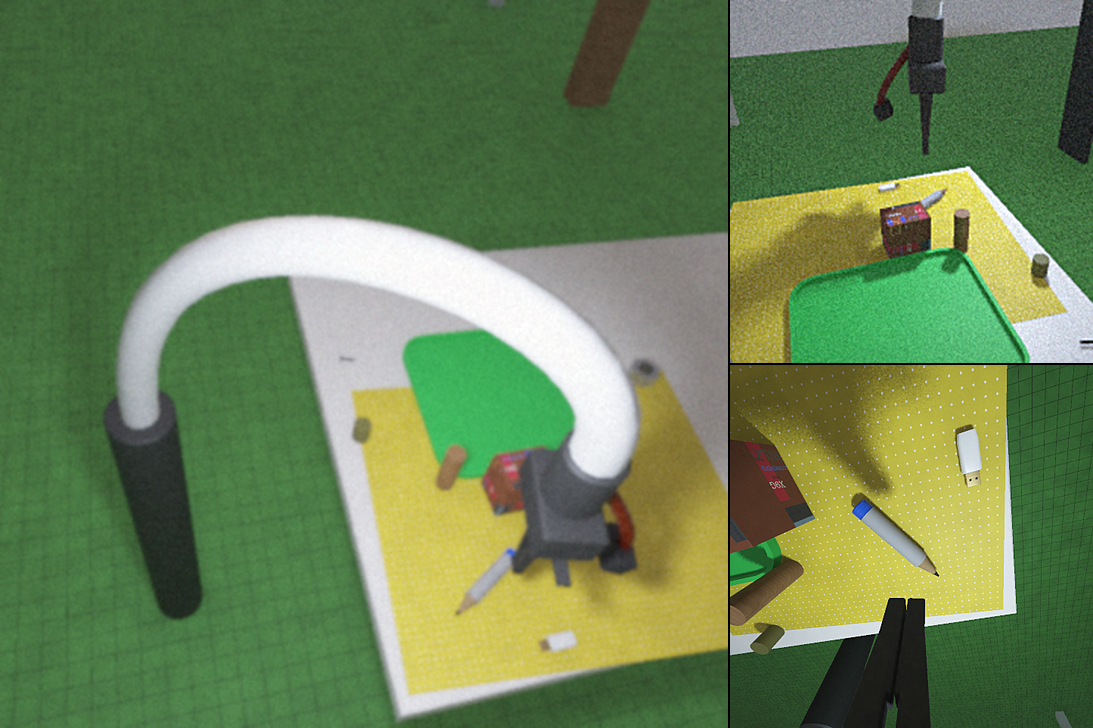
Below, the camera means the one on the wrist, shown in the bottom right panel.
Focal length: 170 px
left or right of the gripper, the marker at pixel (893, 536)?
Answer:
left
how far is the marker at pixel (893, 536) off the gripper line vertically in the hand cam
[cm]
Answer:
up by 0.3
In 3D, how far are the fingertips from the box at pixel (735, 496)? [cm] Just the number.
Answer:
13.4
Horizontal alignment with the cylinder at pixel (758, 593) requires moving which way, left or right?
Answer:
left
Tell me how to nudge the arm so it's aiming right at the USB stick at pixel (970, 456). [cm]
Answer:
right by 4.5 / up by 7.2
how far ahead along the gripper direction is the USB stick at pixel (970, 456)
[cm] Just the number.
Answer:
9.4
